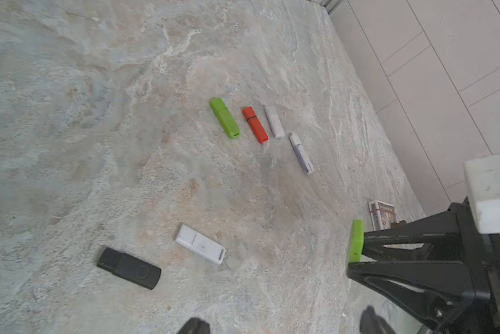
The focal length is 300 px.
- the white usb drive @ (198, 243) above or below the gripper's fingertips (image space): above
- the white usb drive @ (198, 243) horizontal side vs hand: left
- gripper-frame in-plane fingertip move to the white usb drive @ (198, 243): 9.4cm left, 13.7cm down
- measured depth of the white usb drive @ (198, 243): 32.2cm
